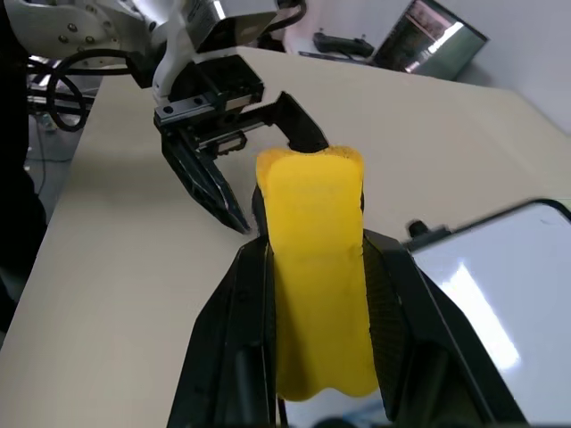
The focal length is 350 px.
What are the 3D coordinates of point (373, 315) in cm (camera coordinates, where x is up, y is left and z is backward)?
(-2.4, -2.2, -8.2)

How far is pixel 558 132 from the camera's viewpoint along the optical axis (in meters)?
0.689

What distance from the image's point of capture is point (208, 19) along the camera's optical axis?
0.177 metres

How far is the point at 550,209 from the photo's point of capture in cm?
19.7

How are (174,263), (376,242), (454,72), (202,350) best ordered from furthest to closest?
(454,72)
(174,263)
(376,242)
(202,350)

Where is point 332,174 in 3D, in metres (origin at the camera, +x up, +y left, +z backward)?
(0.010, -0.013, -0.091)

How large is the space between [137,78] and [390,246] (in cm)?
23.4

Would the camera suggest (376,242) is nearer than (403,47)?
Yes

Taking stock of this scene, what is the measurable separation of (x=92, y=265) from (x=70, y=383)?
0.083m

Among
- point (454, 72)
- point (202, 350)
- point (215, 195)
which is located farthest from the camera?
point (454, 72)

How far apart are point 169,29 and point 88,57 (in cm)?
8.8

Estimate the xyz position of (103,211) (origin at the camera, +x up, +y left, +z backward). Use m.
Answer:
(0.002, 0.148, -0.291)

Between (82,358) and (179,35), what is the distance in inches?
8.16

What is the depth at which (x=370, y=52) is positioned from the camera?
0.972 meters

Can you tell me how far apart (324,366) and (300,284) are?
0.065 ft

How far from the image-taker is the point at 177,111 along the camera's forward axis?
207mm

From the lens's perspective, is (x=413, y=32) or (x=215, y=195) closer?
(x=215, y=195)

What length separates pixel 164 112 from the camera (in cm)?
20.5

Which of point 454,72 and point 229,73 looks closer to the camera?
point 229,73

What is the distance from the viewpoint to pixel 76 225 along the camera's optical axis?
279 mm

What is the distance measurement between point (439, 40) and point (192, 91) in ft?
2.712

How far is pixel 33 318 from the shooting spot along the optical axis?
9.05 inches

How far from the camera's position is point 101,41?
0.252 m
